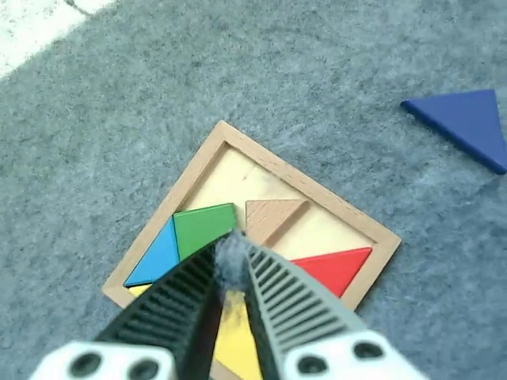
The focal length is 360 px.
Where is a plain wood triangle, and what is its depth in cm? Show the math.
Position in the image: (269, 218)
Endpoints: (277, 199), (277, 240)
Apparent span = 240 - 199 = 41 px
True span: about 2.3 cm
Depth = focal length * true span / apparent span = 360 * 2.3 / 41 = 20.2 cm
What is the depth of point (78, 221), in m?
0.219
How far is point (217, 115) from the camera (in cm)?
21.6
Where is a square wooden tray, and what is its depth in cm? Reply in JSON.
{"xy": [317, 188], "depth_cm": 19.9}
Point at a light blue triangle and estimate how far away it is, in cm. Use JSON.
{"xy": [157, 260], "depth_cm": 20.3}
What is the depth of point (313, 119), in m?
0.209
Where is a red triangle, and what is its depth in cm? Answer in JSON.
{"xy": [333, 268], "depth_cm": 18.9}
